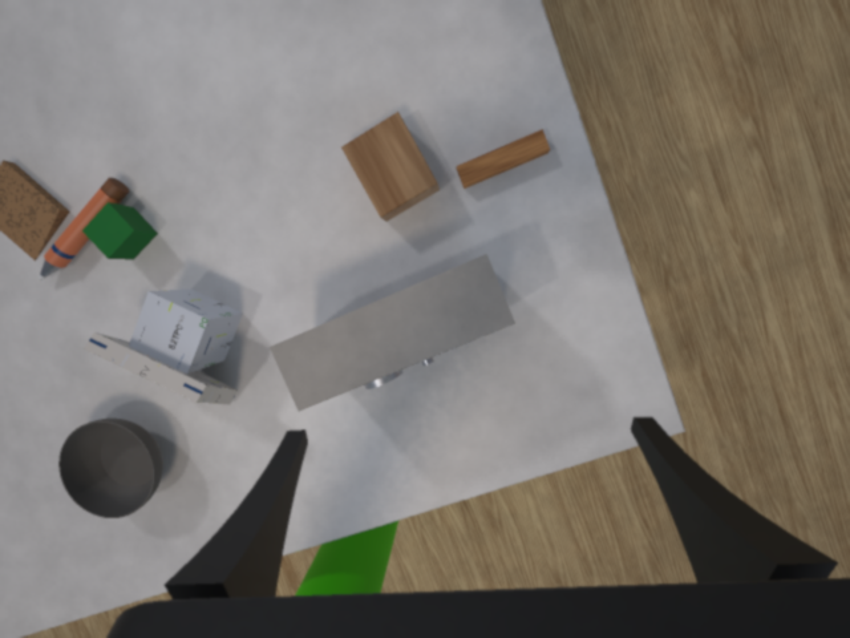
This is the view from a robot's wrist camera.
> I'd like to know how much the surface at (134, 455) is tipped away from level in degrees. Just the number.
0
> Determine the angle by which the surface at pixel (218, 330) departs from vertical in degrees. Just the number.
0
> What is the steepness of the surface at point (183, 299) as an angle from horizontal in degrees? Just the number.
89
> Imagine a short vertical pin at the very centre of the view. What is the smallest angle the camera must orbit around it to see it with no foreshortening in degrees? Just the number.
82
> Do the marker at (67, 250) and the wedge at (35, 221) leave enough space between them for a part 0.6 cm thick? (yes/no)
Yes
